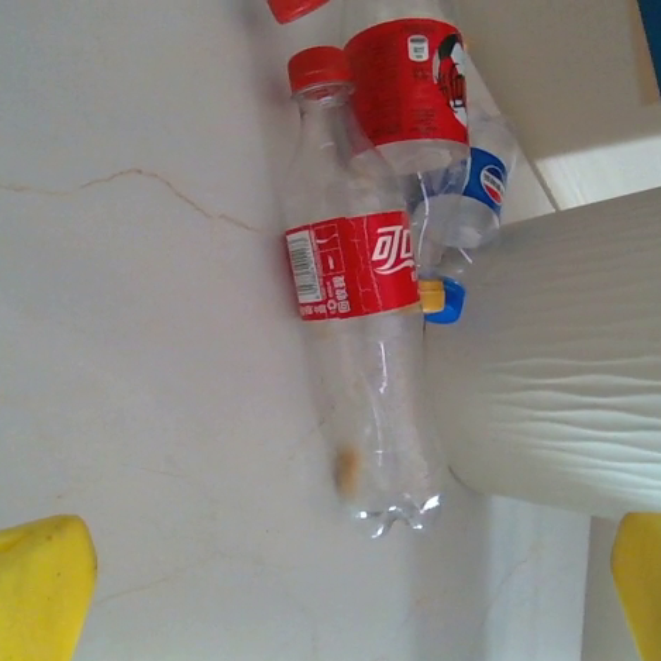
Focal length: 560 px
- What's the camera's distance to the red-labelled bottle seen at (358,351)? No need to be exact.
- 27 centimeters
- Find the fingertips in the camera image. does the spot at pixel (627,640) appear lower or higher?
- lower
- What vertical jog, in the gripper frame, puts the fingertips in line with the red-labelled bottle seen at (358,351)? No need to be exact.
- down by 5 centimeters
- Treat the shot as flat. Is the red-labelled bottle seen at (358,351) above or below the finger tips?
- above
